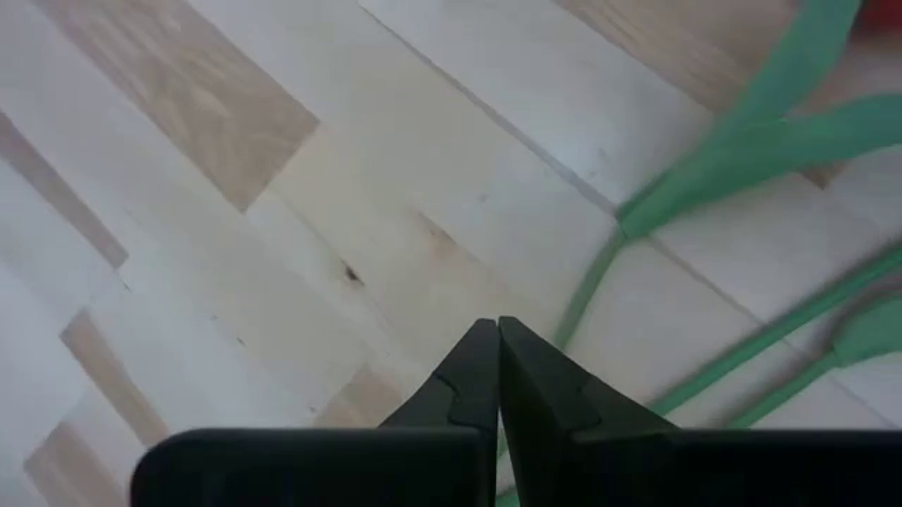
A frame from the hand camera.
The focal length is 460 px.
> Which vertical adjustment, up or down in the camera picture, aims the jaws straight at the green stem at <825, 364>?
down
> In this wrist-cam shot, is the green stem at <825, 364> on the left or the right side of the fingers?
right
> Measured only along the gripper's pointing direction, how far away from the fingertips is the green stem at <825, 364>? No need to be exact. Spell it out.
two centimetres
